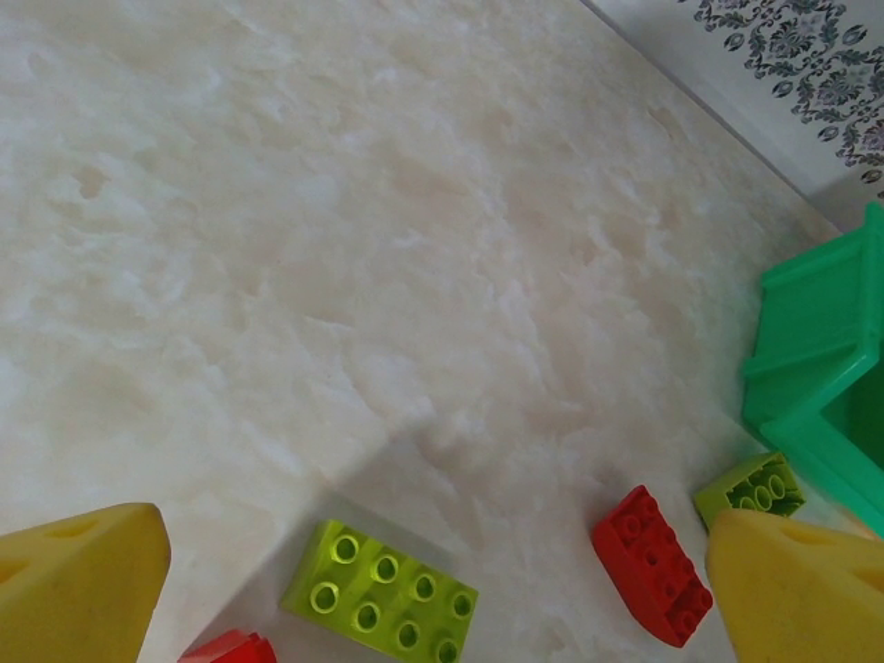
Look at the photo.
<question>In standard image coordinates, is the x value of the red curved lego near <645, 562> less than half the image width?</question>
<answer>No</answer>
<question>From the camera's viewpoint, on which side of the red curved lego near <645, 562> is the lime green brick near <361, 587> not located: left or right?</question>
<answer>Right</answer>
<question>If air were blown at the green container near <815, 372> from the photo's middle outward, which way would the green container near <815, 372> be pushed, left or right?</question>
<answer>Right</answer>
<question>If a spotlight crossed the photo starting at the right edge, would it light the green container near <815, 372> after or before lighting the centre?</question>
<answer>Before</answer>
